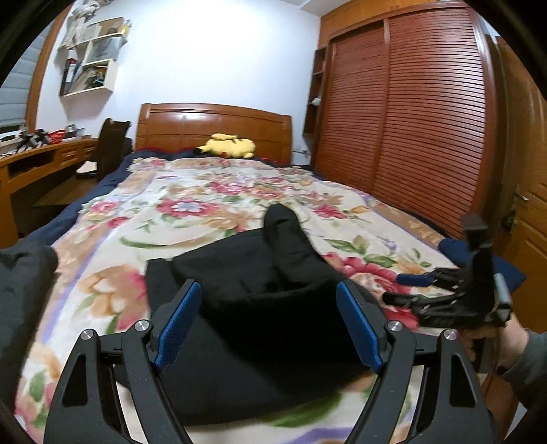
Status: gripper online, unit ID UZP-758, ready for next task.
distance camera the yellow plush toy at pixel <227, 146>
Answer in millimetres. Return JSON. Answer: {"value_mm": 1514}
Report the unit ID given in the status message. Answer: The unit ID is UZP-758.
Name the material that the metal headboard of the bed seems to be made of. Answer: It isn't metal; it looks wooden.
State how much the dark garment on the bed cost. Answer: Can't tell its price from a photo.
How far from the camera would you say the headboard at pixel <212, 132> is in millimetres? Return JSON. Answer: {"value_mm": 1590}
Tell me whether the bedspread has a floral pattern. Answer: Yes, the bedspread has a floral pattern.
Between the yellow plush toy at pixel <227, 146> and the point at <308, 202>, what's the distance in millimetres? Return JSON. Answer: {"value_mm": 969}
